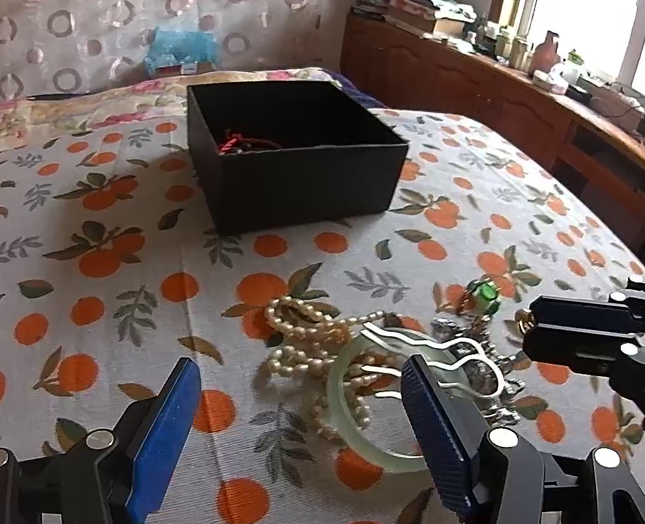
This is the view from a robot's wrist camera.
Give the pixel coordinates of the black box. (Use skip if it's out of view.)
(297, 155)
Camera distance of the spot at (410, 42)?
Close to 162.6 cm.
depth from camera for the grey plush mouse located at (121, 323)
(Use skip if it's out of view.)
skip
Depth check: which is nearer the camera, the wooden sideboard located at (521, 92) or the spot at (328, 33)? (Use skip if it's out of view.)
It looks like the wooden sideboard located at (521, 92) is nearer.
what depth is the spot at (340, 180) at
It's 23.7 cm away.
